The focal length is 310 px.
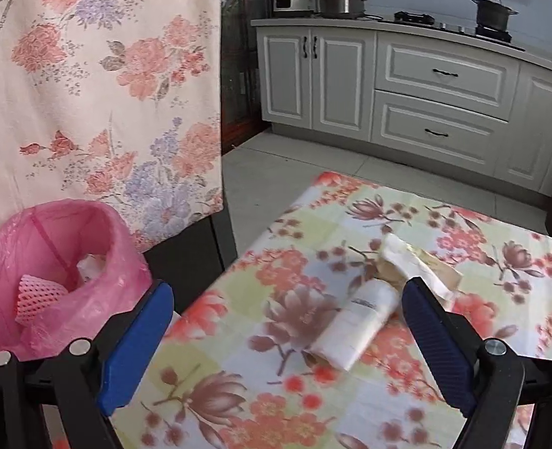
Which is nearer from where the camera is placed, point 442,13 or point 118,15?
point 118,15

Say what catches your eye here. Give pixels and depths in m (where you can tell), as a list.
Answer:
- wrapper (417,267): 0.268 m
- curtain (50,45): 0.294 m
- trash bin (50,287): 0.333 m
- table (538,347)
- small bottle (357,327): 0.249 m

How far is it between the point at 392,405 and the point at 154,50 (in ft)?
1.988

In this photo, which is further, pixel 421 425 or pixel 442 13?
pixel 442 13

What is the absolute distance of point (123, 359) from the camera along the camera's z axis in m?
0.076

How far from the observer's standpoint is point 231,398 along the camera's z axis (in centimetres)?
23.3

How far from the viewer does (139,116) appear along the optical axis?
496mm

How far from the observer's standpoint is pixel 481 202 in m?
1.371

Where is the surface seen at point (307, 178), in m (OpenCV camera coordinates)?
(0.168, -0.241, 1.629)

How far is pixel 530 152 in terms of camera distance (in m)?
1.143

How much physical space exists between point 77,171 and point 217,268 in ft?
1.745

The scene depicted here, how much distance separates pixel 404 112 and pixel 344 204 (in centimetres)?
131.0

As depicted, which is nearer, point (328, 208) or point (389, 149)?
point (328, 208)

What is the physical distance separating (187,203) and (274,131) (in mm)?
1537

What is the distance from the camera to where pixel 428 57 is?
1.215 metres

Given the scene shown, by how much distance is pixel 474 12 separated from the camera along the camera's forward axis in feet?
4.098

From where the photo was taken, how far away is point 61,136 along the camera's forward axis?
1.239 ft

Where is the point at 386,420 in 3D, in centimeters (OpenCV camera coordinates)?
(8.7, 16.1, 20.3)
